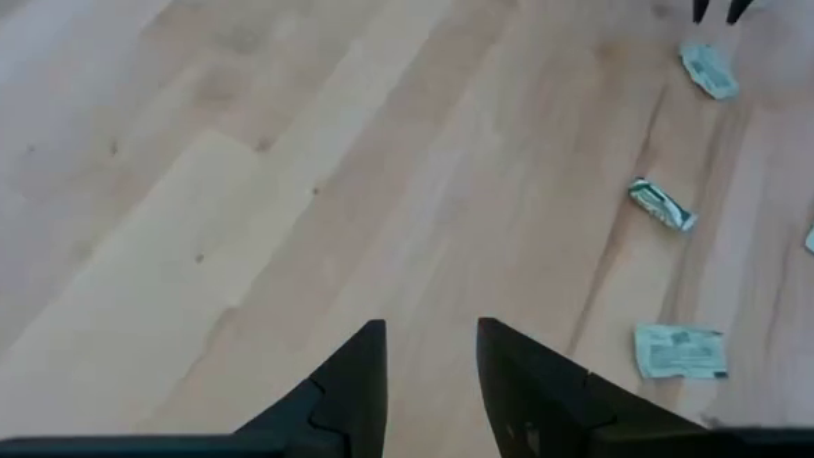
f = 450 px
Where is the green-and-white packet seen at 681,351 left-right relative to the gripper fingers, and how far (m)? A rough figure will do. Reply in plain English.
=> In the left-right direction, the green-and-white packet seen at 681,351 is displaced from the claw by 0.17 m right.
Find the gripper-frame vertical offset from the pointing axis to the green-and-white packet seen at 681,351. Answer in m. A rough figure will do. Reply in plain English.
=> The TCP, moving up or down in gripper coordinates to center on the green-and-white packet seen at 681,351, needs to go 0.10 m down.
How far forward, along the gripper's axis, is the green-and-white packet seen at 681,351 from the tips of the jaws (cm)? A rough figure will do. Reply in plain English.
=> The gripper's remaining advance to be level with the green-and-white packet seen at 681,351 is 15 cm.
